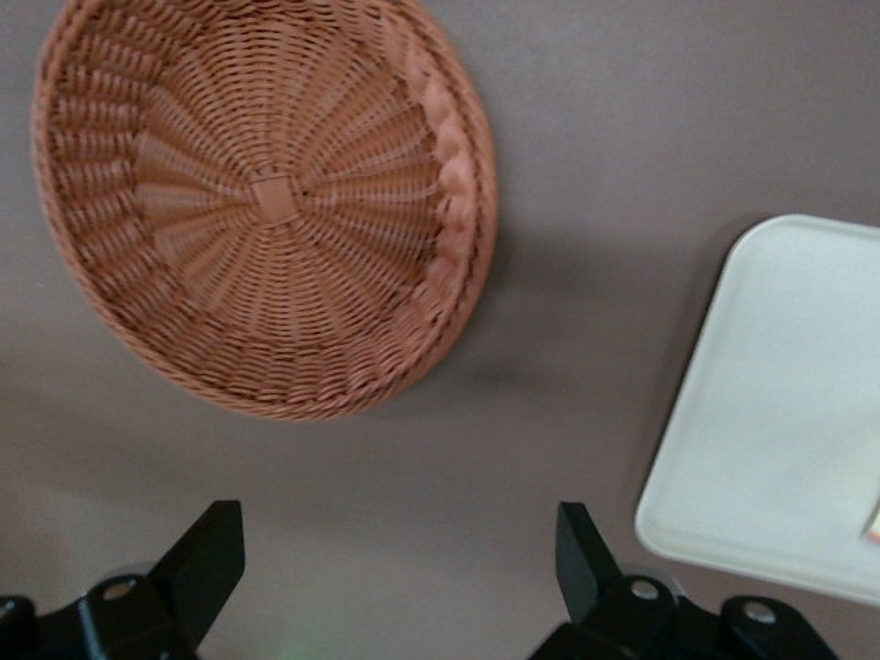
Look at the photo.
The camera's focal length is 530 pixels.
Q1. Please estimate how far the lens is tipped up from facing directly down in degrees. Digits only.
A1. 21

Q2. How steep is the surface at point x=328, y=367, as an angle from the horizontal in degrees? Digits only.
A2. 53

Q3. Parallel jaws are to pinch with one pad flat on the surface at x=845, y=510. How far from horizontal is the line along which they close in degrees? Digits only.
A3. 90

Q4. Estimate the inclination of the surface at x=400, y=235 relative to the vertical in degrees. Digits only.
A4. 88

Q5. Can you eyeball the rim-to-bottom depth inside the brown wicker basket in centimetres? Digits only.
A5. 4.5

